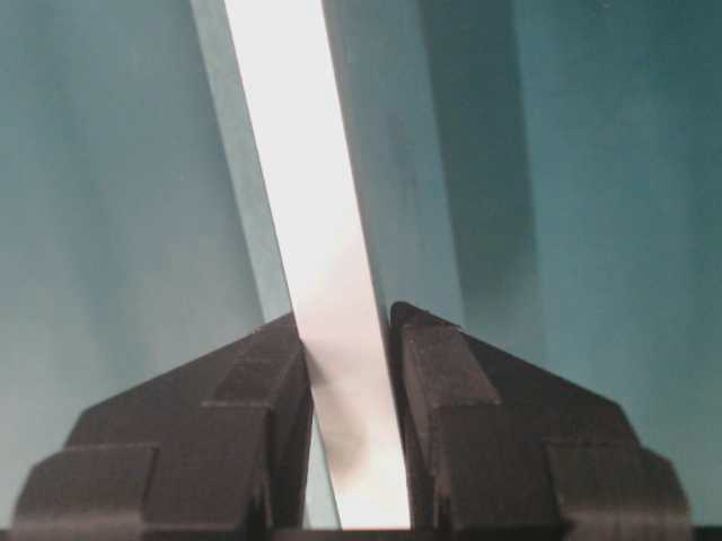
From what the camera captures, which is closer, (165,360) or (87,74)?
(87,74)

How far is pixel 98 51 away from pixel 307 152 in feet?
0.58

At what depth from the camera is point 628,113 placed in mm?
269

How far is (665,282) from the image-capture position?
29.0 cm

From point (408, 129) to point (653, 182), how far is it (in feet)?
0.31

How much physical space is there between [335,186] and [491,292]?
183 millimetres

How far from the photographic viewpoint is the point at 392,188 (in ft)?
0.92

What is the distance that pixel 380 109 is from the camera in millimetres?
271

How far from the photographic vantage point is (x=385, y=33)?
0.26 m

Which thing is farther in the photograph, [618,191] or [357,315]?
[618,191]

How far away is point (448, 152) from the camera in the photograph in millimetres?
276

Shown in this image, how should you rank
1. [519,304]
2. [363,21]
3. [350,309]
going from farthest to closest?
[519,304] > [363,21] > [350,309]

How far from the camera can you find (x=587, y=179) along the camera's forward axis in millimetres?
278

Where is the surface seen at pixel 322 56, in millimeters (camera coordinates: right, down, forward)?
(-5, -35, 115)

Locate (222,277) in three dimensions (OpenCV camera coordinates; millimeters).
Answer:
(-53, -1, 293)

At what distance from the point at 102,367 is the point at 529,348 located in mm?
178

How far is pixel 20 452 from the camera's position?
1.052ft

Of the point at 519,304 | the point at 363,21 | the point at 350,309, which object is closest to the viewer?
the point at 350,309

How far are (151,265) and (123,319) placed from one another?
2.7 centimetres

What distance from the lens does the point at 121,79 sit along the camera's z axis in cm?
26.8

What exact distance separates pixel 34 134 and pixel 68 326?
0.256 ft

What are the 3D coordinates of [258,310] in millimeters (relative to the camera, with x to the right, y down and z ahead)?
(-40, 12, 298)
